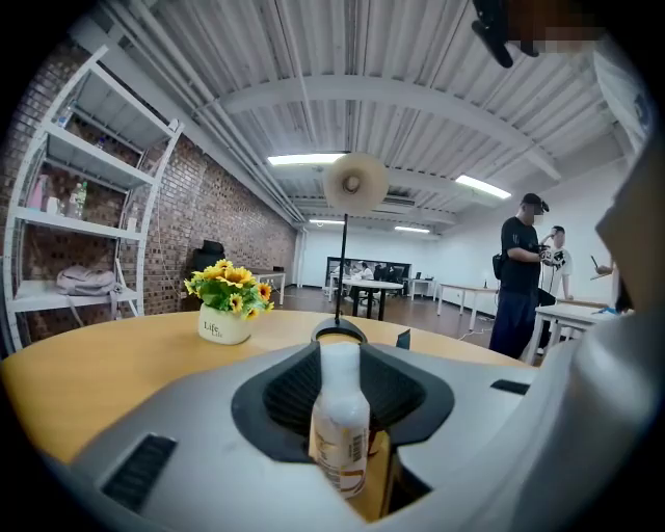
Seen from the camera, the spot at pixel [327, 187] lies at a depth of 12.9 in.
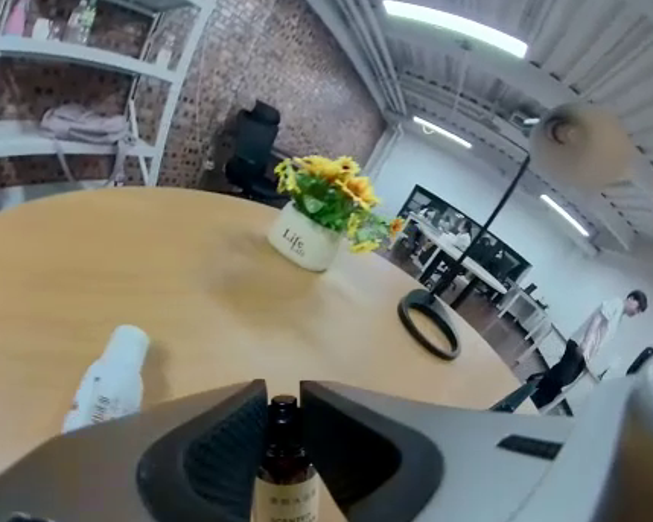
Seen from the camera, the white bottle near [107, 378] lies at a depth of 3.2 in.
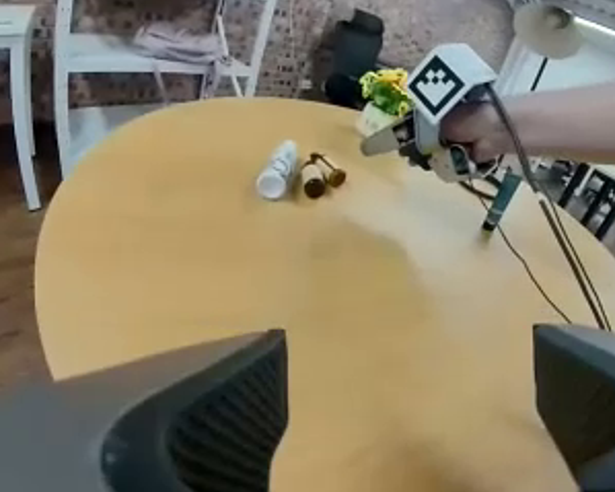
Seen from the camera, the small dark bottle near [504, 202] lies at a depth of 17.5 in.
